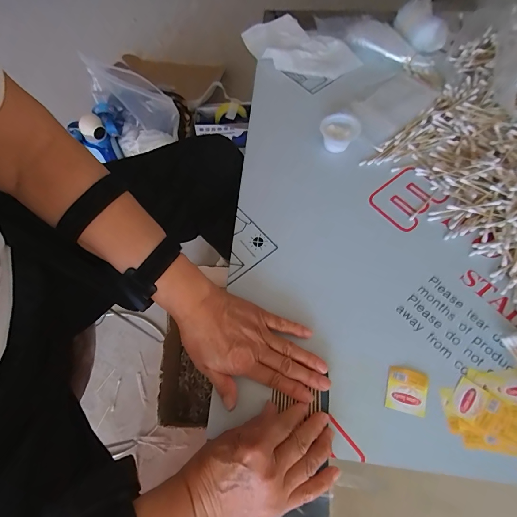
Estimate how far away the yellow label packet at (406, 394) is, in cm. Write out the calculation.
Endpoints: (410, 368), (403, 413)
Real size ≈ 4.8 cm
Apparent size = √((410 − 403)² + (413 − 368)²) = 46 px
Focal length ≈ 310 px
Distance = focal length × real size / apparent size = 310 × 4.8 / 46 = 32.3 cm
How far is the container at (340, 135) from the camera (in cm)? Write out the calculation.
Endpoints: (319, 130), (361, 130)
Real size ≈ 5.9 cm
Apparent size = 361 − 319 = 42 px
Distance = focal length × real size / apparent size = 310 × 5.9 / 42 = 43.5 cm
